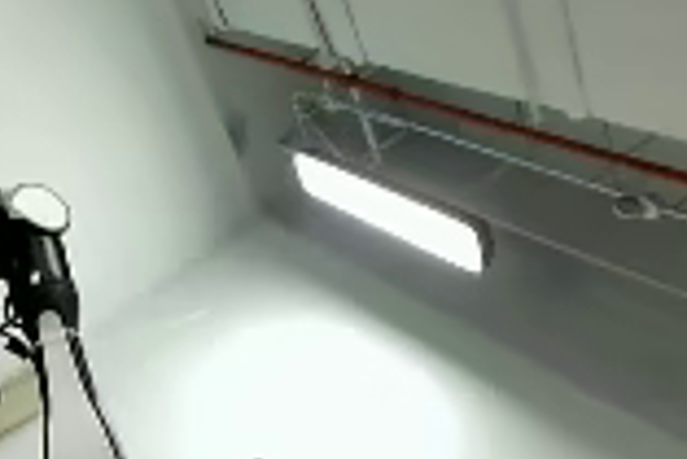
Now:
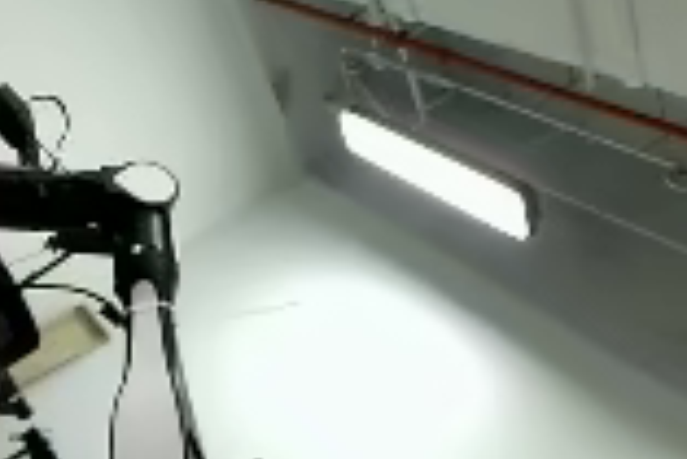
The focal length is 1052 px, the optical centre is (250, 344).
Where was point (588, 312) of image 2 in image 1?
[547, 342]
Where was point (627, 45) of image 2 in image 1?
[569, 81]
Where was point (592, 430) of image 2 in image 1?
[558, 458]
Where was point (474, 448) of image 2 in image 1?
out of view
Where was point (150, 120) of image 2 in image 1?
[107, 169]
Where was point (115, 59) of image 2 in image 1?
[69, 111]
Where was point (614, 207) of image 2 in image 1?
[567, 237]
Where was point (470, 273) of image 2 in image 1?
[430, 308]
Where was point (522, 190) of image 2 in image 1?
[475, 224]
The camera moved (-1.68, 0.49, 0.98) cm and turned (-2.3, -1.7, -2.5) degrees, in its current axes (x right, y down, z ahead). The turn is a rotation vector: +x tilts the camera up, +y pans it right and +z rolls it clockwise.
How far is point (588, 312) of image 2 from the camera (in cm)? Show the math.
Same point in image 1: (547, 342)
Lens distortion: small
Without the rotation = (547, 342) rotated by (2.3, 1.7, 2.5) degrees = (582, 313)
Parallax in x = 582 - 588 = -6 px, too small to triangulate
Estimated depth ~ 419.1 cm
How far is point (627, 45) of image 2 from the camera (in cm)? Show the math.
Same point in image 1: (569, 81)
Lens distortion: small
Without the rotation = (569, 81) rotated by (2.3, 1.7, 2.5) degrees = (619, 48)
Parallax in x = 619 - 627 = -8 px, too small to triangulate
Estimated depth ~ 295.6 cm
